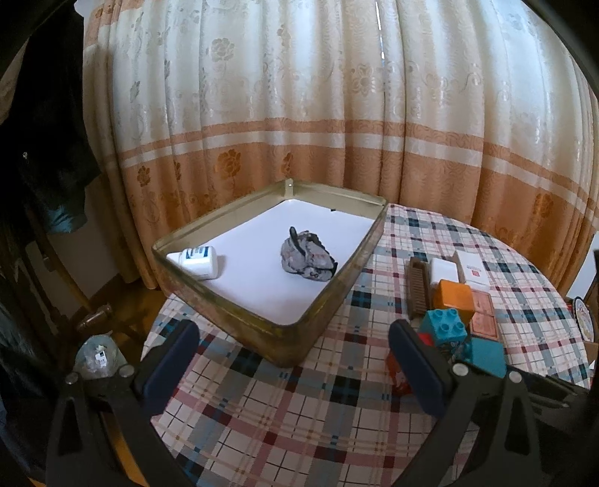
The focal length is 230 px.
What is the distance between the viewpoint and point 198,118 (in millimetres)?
543

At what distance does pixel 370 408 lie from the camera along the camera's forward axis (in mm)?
135

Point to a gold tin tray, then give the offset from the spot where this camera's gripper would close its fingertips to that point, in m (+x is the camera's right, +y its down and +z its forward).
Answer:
(270, 330), offset (-0.015, 0.013, 0.013)

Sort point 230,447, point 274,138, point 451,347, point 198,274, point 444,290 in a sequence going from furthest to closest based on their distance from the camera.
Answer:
point 274,138, point 198,274, point 444,290, point 451,347, point 230,447

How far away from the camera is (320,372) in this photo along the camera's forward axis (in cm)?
16.7

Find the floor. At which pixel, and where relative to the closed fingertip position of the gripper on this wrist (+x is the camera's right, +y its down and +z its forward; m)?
(138, 307), offset (-0.814, 0.234, 0.859)

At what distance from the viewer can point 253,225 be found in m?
0.35

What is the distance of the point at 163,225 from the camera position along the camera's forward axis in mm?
792

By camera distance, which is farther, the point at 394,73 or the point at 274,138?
the point at 274,138

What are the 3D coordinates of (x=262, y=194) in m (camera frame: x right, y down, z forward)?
(-0.051, -0.103, 0.373)

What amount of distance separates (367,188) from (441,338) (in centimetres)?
42.0

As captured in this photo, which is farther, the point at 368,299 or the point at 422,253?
the point at 422,253

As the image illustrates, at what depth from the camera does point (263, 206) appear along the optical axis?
1.262 ft

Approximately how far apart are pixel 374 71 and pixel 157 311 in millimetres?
1252

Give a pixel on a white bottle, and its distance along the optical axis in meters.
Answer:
(198, 262), 0.225 meters

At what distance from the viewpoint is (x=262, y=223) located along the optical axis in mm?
357

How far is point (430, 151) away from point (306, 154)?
308 mm

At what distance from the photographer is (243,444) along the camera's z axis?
0.11 meters

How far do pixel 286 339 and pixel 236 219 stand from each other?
0.781 feet

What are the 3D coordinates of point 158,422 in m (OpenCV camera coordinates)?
(-0.099, 0.121, 0.113)
